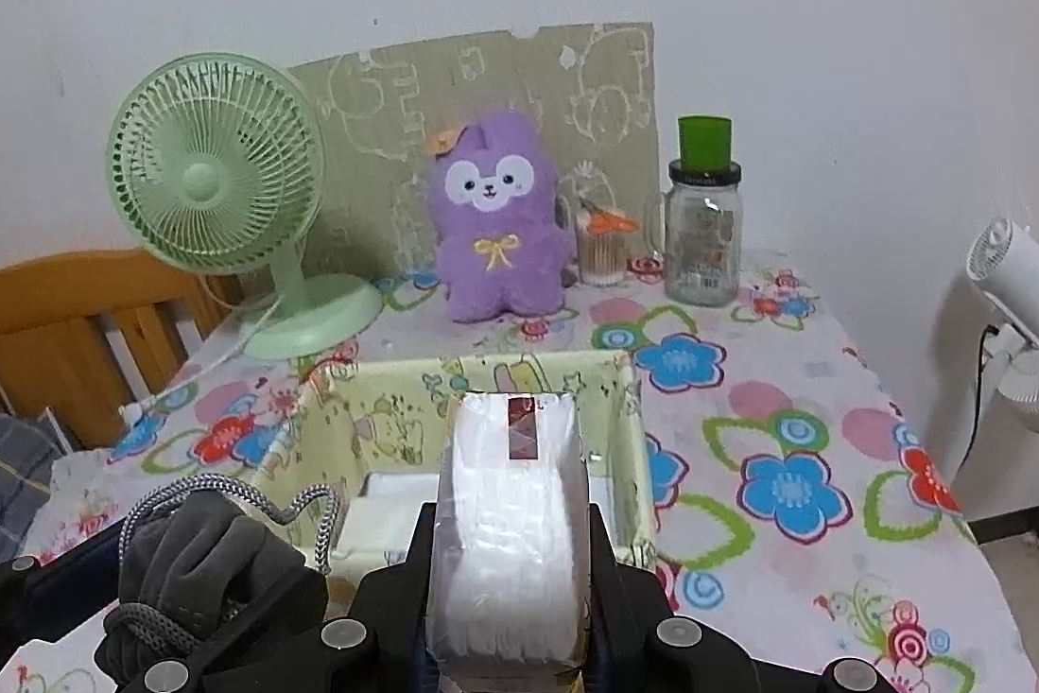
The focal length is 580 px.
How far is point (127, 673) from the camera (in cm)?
10.1
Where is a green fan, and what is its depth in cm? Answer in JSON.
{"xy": [215, 147], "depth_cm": 42.4}
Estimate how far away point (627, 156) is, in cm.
62.7
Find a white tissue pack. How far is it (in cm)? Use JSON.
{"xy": [509, 595], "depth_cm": 8.3}
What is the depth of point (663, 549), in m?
0.333
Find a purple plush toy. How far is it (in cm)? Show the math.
Position in the image: (503, 249)
Opposite edges: (435, 225), (553, 209)
Size in the image = sqrt((553 - 435)^2 + (225 - 209)^2) = 119 px
Real size: about 12.2 cm
Depth = focal length * real size / size in the image = 580 * 12.2 / 119 = 59.5 cm
